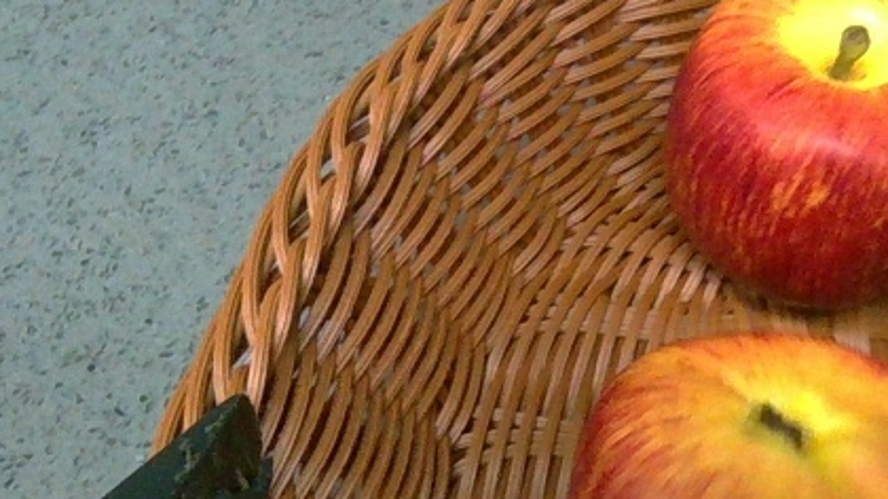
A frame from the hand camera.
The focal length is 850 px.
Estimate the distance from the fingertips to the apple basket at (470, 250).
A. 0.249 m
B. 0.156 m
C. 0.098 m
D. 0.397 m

C. 0.098 m

